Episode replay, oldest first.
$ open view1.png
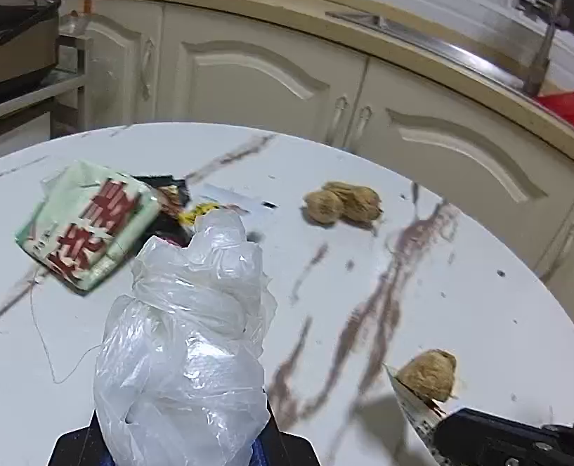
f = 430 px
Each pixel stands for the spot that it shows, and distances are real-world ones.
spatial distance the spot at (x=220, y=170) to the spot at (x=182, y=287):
30.7 centimeters
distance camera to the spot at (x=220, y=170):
41.2 centimeters
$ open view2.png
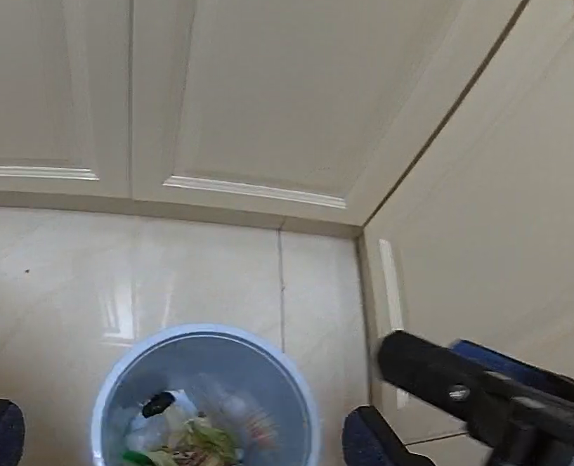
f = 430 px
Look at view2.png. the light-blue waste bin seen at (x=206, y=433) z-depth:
61.7 centimeters
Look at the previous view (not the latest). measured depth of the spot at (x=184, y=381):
9.8 centimeters
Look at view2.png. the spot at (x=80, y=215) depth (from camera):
80.2 centimeters
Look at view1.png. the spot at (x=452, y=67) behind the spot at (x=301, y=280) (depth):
40.5 centimeters
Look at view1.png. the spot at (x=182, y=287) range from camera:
11.4 centimeters
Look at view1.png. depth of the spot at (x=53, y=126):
98.4 centimeters
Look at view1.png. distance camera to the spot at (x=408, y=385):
20.6 centimeters
